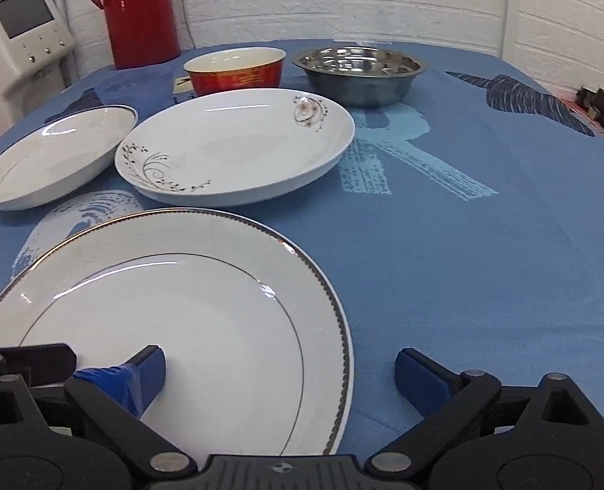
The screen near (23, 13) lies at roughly 50.0 cm from the camera.
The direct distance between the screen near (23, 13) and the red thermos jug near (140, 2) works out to 26.9 cm.
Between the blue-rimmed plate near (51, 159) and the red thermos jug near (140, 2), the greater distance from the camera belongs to the red thermos jug.
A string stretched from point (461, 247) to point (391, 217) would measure 4.9 cm.
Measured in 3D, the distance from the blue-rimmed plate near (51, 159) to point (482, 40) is 80.9 cm.
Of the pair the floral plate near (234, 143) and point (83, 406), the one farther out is the floral plate near (234, 143).
